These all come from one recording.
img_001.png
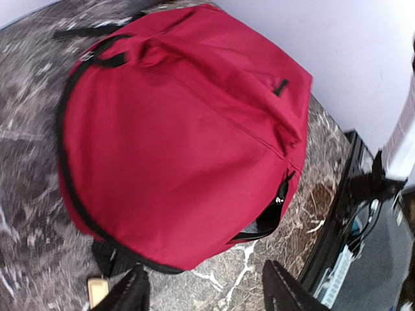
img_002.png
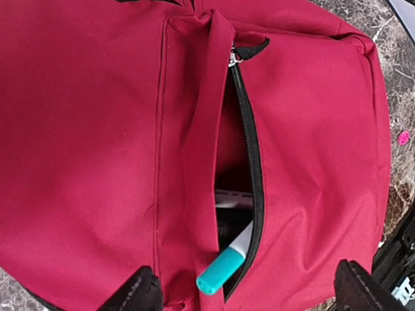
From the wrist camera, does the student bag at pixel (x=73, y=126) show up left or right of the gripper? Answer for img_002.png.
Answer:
My answer: left.
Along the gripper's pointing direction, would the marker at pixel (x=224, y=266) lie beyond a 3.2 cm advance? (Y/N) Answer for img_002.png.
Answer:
Y
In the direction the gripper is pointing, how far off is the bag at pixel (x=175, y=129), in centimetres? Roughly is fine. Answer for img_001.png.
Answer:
I'd say 15 cm.
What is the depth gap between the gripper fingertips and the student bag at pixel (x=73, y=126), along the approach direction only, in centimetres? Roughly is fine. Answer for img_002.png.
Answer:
10 cm ahead.
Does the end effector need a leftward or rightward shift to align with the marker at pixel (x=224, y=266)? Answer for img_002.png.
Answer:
Left, that's it.
